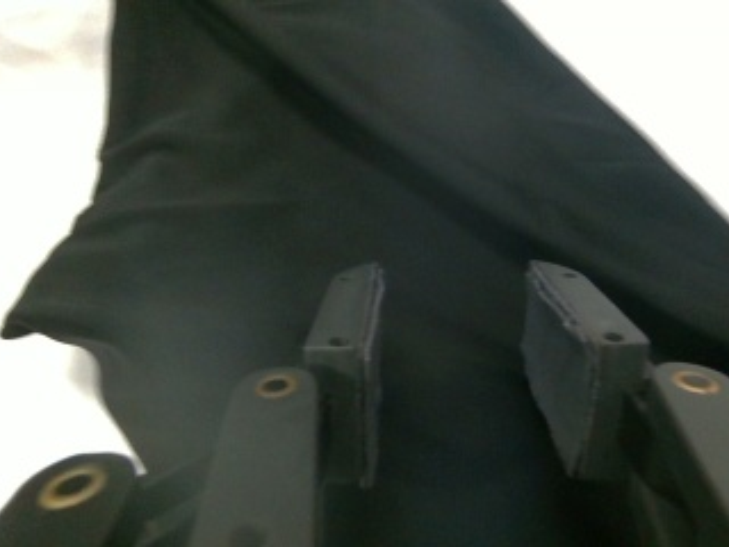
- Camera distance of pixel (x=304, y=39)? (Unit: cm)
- 21.6 cm
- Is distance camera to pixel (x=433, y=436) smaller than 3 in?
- no
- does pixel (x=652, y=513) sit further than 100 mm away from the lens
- no
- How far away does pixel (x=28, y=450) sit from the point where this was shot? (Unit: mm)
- 148 mm
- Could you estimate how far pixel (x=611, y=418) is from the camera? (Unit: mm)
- 70 mm
